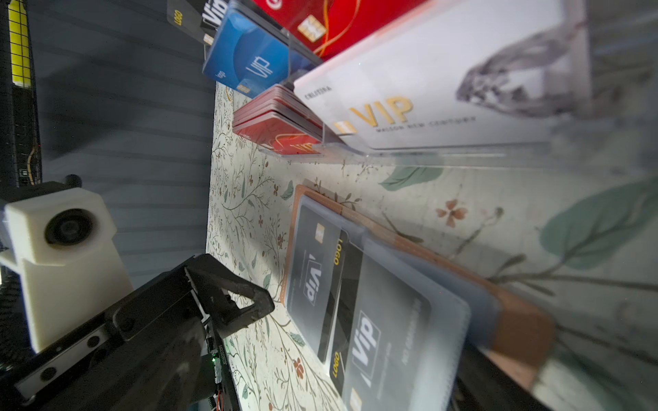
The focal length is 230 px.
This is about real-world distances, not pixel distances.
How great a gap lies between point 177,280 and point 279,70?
0.528ft

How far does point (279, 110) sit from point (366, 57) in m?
0.06

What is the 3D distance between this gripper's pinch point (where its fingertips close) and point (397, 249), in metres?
0.05

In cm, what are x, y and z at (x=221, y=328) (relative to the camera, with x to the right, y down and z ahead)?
(-7.6, 9.7, 18.6)

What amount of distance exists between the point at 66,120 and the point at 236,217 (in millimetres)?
421

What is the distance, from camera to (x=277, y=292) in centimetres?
23.7

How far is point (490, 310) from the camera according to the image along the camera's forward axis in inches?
3.14

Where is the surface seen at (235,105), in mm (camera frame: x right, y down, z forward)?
(-136, -149, 386)

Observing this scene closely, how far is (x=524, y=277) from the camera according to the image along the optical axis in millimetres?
75

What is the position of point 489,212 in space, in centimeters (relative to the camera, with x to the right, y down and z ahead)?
(6.3, 0.4, 8.4)

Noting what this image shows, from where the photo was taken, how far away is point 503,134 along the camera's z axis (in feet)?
0.22

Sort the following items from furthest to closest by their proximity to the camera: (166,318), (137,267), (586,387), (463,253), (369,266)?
(137,267) → (166,318) → (369,266) → (463,253) → (586,387)

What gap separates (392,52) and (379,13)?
0.02m

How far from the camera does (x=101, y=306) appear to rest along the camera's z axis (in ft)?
0.50

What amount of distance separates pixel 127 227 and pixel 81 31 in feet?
1.26

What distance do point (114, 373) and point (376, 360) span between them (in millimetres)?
156

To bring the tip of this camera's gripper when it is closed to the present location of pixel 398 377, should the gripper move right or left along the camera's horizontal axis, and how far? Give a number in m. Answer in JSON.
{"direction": "right", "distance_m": 0.036}

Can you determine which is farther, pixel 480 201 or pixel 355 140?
pixel 355 140

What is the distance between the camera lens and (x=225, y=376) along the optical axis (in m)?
0.38

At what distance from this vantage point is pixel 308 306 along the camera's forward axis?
0.531 feet

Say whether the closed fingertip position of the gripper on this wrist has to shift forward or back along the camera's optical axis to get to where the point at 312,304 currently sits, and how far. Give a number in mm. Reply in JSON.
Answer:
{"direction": "forward", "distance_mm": 63}

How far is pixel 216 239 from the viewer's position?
0.51 meters

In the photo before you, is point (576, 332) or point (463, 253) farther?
point (463, 253)

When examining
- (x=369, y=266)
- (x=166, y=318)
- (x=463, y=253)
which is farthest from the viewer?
(x=166, y=318)

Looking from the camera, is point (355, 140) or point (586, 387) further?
point (355, 140)

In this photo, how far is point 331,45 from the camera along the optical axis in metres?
0.10

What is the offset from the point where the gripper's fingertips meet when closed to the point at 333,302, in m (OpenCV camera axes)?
(0.011, 0.007, 0.045)
